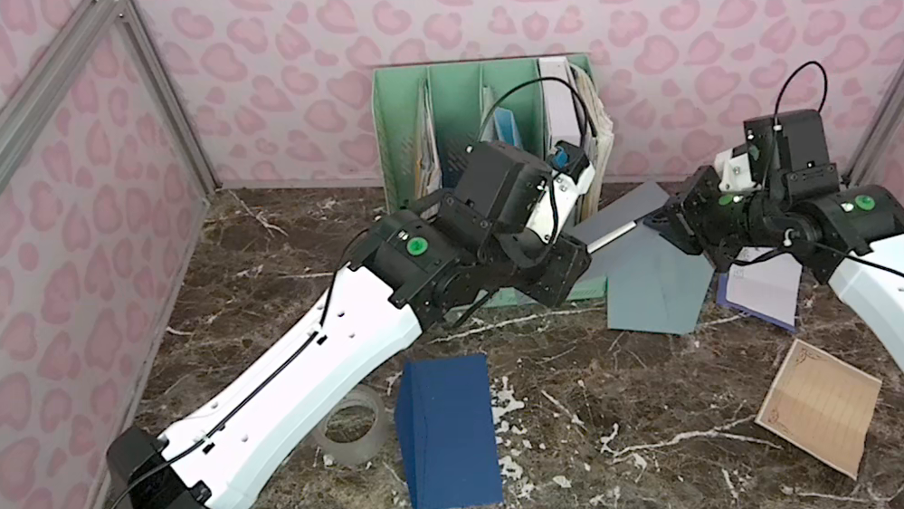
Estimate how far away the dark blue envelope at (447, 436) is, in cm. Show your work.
True size ~ 12.7 cm
Edges: (401, 442), (493, 429)
Size in the image = sqrt((493 - 401)**2 + (442 - 429)**2) = 93 px
Focal length ~ 680 px
Depth = focal length * true size / size in the image = 680 * 12.7 / 93 = 92.9 cm
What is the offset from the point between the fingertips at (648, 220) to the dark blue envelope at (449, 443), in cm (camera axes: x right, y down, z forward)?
-24.3, 29.9, 12.7
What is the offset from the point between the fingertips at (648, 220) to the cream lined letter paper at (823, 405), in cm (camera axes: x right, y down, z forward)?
28.3, 25.6, 16.1
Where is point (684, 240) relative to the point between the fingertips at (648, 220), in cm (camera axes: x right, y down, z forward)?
2.1, 2.3, -7.8
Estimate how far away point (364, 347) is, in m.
0.47
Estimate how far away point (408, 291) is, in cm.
47.8
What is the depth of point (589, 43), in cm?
106.8
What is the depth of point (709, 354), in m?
1.01
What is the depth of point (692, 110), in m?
1.16
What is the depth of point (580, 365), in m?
1.00
